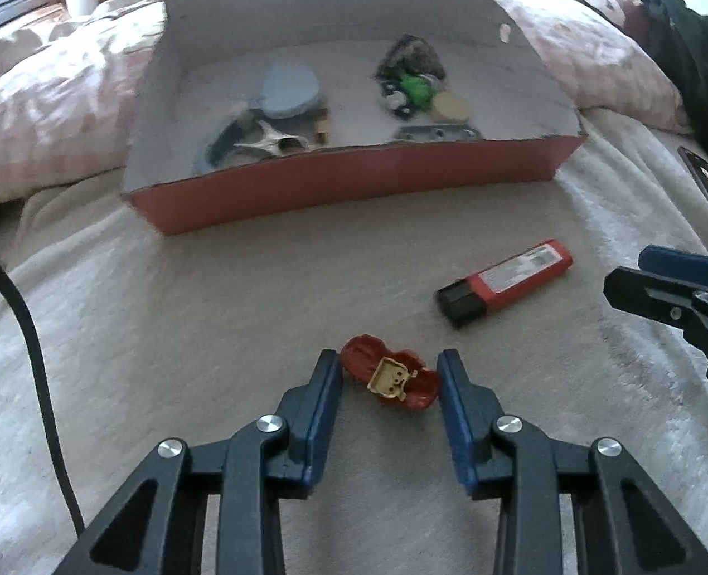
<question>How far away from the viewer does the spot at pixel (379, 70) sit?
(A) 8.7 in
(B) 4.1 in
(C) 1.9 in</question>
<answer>(A)</answer>
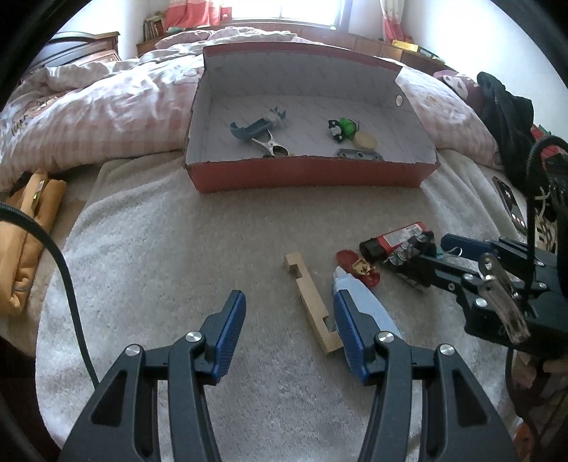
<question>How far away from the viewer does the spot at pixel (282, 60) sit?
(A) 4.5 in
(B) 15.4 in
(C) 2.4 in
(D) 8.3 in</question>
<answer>(D)</answer>
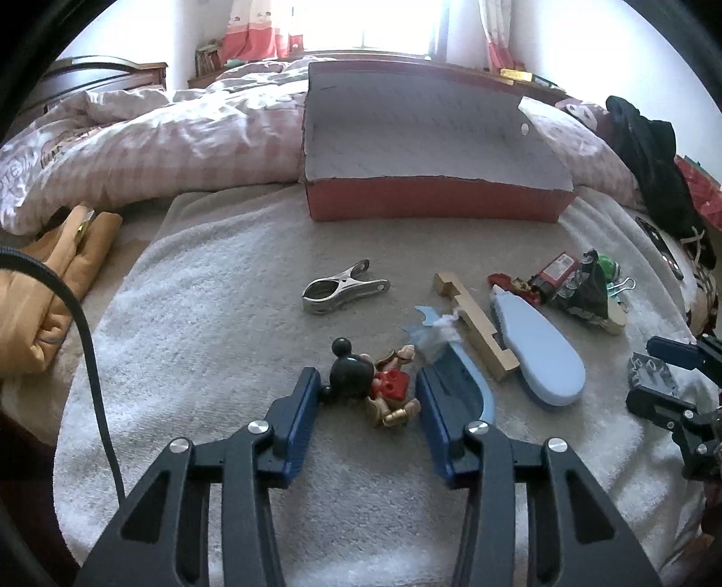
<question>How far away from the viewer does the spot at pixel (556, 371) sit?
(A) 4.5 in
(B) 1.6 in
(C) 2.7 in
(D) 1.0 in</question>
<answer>(A)</answer>
